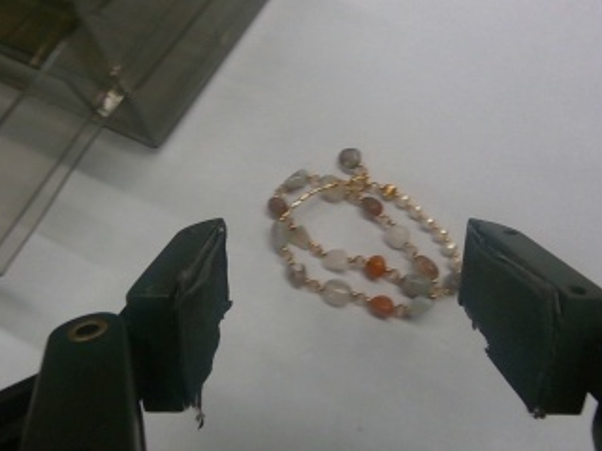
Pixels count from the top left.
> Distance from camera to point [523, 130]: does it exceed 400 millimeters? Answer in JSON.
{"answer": false}
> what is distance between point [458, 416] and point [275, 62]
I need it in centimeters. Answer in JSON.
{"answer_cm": 17.6}
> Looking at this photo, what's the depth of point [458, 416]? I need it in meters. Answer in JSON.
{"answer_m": 0.145}
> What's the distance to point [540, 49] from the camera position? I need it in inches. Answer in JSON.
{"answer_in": 8.1}
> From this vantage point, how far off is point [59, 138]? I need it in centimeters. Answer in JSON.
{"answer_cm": 14.0}
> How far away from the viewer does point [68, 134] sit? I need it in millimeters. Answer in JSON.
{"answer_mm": 144}
